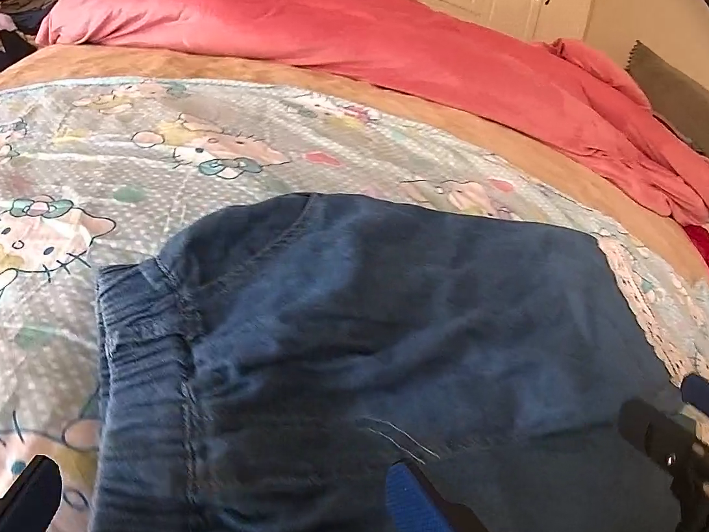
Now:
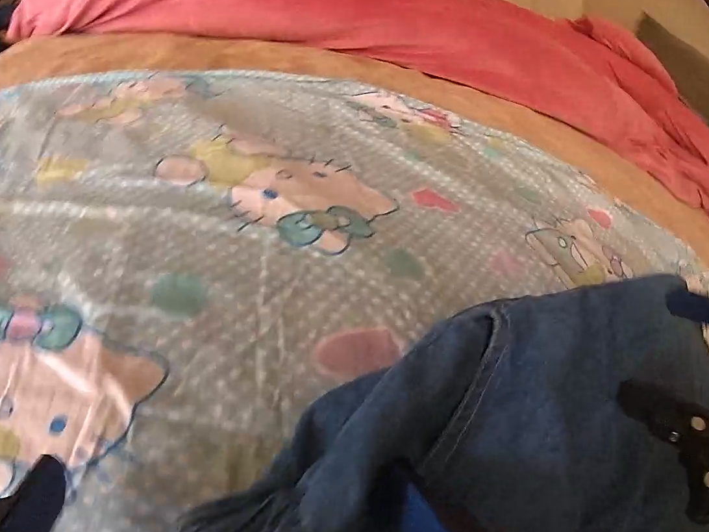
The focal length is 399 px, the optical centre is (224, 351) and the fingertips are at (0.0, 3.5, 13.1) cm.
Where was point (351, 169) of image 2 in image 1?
[265, 140]
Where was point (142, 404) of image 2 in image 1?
[97, 238]
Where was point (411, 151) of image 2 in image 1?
[321, 132]
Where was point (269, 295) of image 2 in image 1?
[181, 196]
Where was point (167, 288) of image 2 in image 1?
[124, 191]
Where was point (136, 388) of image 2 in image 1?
[95, 230]
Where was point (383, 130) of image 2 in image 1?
[304, 119]
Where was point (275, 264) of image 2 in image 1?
[190, 182]
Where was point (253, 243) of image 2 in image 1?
[180, 174]
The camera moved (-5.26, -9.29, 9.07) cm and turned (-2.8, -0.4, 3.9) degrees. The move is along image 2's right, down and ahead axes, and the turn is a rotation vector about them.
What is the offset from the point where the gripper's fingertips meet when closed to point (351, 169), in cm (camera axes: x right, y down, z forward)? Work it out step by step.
Match in image 1: (265, 140)
Lens distortion: too large to triangulate
Depth: about 21.5 cm
Right of the camera: about 7.7 cm
Down from the camera: about -11.0 cm
From the fingertips = (right, down, depth) - fingertips = (7.7, -11.0, 21.5) - (0.0, 3.5, 13.1) = (7.7, -14.5, 8.4) cm
Between the fingers? no
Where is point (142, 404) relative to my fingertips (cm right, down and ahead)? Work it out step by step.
Match in image 1: (97, 238)
Lens distortion: small
With the camera's turn undone = (97, 238) rotated by (2.8, 0.4, -3.9) degrees = (90, 226)
Disparity in y = 226 - 404 = -178 px
Pixels from centre = 226 - 351 = -125 px
Depth = (focal length * move down - pixels from centre * move ahead) / disparity = (399 * (-9.29) - (-125) * 9.07) / (-178) = (-3706.71 - (-1133.75)) / (-178) = -2572.96 / (-178) = 14.5 cm
Right of the camera = (x - centre x) * depth / focal length = (142 - 224) * 14.5 / 399 = -3.0 cm
Down from the camera = (y - centre y) * depth / focal length = (404 - 351) * 14.5 / 399 = 1.9 cm
From the fingertips = (right, down, depth) - fingertips = (-3.0, 1.9, 14.5) - (0.0, 3.5, 13.1) = (-3.0, -1.6, 1.4) cm
Between the fingers? no
